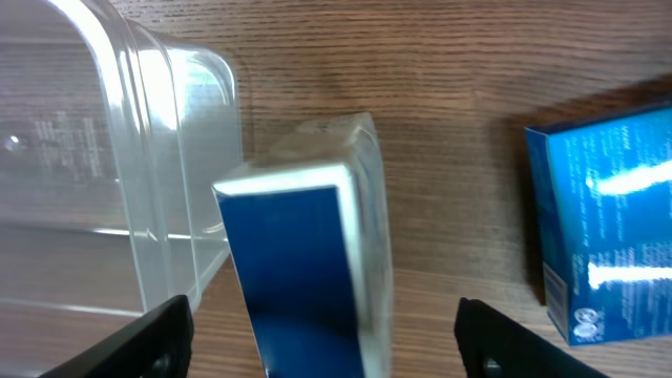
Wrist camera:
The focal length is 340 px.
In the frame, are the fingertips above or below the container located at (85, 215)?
Below.
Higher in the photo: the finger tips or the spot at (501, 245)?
The spot at (501, 245).
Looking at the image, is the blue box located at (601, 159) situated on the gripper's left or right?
Right.
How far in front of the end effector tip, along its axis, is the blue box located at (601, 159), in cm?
6.0 cm.
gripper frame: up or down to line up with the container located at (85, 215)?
Down.
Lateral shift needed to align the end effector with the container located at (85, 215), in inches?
Left by 6.3 in.
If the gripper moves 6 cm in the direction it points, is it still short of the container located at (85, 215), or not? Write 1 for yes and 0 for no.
1
